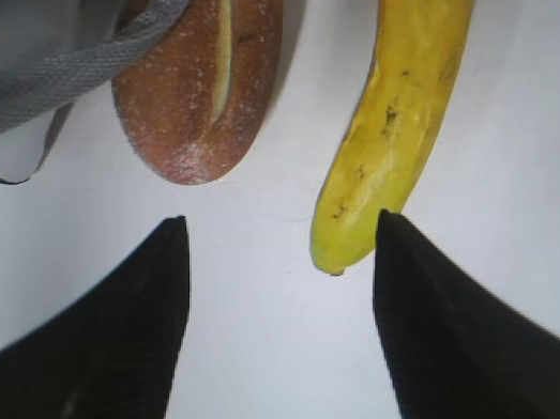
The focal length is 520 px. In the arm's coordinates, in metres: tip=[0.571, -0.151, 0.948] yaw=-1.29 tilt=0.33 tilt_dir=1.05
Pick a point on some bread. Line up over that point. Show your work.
Bread: at (208, 55)
Going straight down, the gripper lands at: (338, 144)
Offset right in the picture ≈ -0.050 m
Offset up in the picture ≈ 0.043 m
Picture right, in the arm's axes = (cos(yaw), sin(yaw)) = (cos(-1.29), sin(-1.29)) = (0.277, -0.961)
Picture up, in the arm's axes = (-sin(yaw), cos(yaw)) = (0.961, 0.277)
Move = offset right × picture right + offset up × picture up = -0.050 × (0.277, -0.961) + 0.043 × (0.961, 0.277) = (0.027, 0.060) m
New position = tip + move = (0.571, -0.151) + (0.027, 0.060) = (0.598, -0.091) m
Length of the move = √(0.027² + 0.060²) = 0.066 m
Lined up before moving (within 0.02 m)? 0.066 ≥ 0.02, so no
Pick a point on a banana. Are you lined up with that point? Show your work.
Banana: at (411, 67)
Going straight down, the gripper lands at: (338, 144)
Offset right in the picture ≈ 0.031 m
Offset up in the picture ≈ 0.037 m
Picture right, in the arm's axes = (cos(yaw), sin(yaw)) = (cos(-1.29), sin(-1.29)) = (0.277, -0.961)
Picture up, in the arm's axes = (-sin(yaw), cos(yaw)) = (0.961, 0.277)
Move = offset right × picture right + offset up × picture up = 0.031 × (0.277, -0.961) + 0.037 × (0.961, 0.277) = (0.044, -0.020) m
New position = tip + move = (0.571, -0.151) + (0.044, -0.020) = (0.615, -0.171) m
Length of the move = √(0.044² + (-0.020)²) = 0.048 m
Lined up (within 0.02 m)? 0.048 ≥ 0.02, so no
